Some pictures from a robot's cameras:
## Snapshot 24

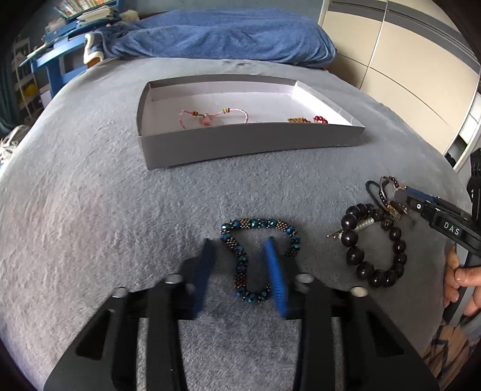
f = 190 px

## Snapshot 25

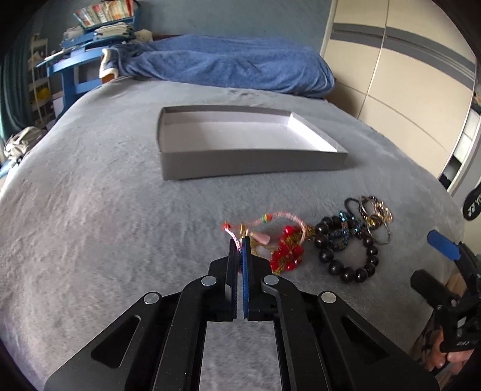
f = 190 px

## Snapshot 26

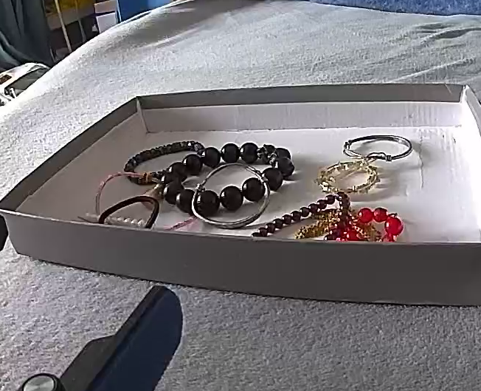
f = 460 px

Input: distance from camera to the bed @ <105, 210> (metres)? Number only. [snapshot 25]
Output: 0.154
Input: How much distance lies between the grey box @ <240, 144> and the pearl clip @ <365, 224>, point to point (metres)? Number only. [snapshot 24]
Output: 0.142
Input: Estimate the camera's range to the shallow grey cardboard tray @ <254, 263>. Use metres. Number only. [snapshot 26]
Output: 0.204
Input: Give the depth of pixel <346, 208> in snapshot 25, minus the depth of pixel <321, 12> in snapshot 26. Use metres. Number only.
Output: -0.638
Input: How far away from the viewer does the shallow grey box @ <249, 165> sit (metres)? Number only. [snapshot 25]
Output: 0.223
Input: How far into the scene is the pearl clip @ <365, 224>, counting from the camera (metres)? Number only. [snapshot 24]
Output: 0.146
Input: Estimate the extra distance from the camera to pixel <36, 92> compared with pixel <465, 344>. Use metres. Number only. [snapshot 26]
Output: 0.463
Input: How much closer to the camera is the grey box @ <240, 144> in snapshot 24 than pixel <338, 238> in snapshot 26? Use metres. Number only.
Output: 0.064
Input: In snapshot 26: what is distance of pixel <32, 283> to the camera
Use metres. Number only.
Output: 0.261
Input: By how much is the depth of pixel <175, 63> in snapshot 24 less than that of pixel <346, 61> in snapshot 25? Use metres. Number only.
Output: 0.735
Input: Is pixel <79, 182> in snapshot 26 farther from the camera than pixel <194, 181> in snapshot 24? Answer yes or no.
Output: Yes
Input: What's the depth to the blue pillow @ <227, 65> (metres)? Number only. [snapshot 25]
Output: 0.813
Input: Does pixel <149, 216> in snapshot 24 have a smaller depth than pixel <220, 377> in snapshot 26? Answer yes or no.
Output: Yes
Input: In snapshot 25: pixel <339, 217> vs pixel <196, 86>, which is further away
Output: pixel <196, 86>
